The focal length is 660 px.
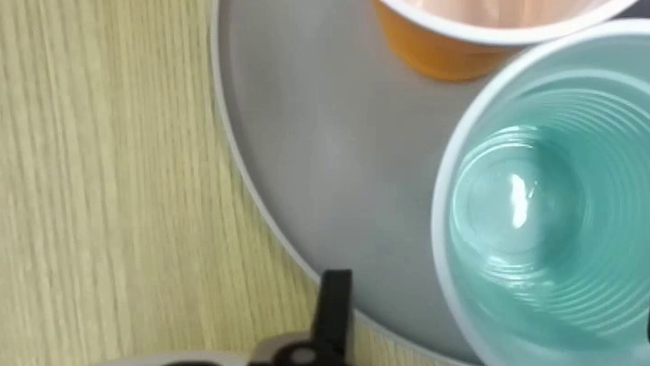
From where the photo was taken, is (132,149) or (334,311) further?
(132,149)

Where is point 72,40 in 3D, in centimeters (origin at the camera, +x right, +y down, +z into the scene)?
(-9.9, -5.6, 27.7)

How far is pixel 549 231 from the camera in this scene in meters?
0.266

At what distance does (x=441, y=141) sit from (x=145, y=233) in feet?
0.411

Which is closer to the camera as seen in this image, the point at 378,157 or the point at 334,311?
the point at 334,311

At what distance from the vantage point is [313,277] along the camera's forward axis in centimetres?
25.4

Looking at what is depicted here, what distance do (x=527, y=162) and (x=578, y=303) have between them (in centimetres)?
6.4

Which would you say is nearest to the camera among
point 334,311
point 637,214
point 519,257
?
point 334,311

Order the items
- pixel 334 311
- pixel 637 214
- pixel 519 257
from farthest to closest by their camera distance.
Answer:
1. pixel 519 257
2. pixel 637 214
3. pixel 334 311

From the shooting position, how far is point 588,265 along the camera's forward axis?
9.64 inches

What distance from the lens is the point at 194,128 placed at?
0.901ft

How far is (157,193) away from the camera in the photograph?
0.274 metres

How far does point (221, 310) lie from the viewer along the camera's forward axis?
27.1 centimetres

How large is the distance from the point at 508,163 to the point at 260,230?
0.344 ft

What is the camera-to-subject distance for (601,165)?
9.35 inches

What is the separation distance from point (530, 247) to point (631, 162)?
0.200 ft

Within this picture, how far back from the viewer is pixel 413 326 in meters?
0.265

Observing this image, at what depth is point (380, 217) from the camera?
0.269 meters

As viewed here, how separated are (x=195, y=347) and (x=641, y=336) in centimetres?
16.9

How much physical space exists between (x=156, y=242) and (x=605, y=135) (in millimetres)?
176

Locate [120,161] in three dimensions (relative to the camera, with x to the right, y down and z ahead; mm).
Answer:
(-81, -8, 275)

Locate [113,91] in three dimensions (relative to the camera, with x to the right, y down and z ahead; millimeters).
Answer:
(-83, -36, 276)
